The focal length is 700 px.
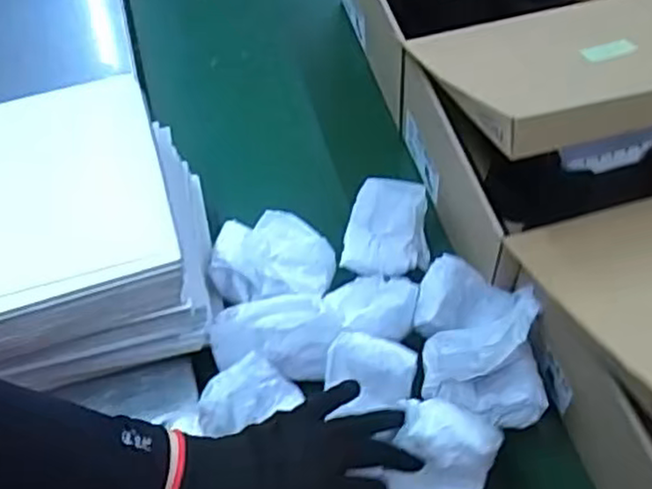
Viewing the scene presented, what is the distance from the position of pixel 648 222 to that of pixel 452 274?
0.163 metres

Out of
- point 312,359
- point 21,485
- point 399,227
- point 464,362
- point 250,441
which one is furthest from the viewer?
point 399,227

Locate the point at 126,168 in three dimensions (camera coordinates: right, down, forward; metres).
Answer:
(-0.200, -0.076, 0.724)

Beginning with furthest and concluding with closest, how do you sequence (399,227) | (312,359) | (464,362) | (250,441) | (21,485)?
(399,227)
(312,359)
(464,362)
(250,441)
(21,485)

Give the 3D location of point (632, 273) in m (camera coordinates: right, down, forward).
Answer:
(0.227, 0.022, 0.510)

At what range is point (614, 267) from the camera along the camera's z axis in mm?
514

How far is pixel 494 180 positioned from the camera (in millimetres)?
748

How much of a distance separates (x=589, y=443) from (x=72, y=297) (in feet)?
1.402

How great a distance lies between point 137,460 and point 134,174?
0.367m

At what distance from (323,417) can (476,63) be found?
0.407 m

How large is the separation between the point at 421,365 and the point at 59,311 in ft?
0.913

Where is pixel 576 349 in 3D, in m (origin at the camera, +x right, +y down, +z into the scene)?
(0.202, 0.085, 0.553)

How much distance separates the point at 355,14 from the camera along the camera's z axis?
3.030 ft

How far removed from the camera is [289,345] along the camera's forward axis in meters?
0.591

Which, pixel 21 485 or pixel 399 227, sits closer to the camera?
pixel 21 485

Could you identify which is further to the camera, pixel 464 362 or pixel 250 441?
pixel 464 362

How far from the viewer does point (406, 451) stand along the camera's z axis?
51.6cm

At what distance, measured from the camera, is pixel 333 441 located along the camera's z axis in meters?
0.487

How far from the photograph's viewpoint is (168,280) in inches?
21.10

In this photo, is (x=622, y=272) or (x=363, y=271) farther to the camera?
(x=363, y=271)

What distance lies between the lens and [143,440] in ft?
1.415

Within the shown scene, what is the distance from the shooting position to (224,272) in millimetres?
647

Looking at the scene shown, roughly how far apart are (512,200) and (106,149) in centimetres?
42.2
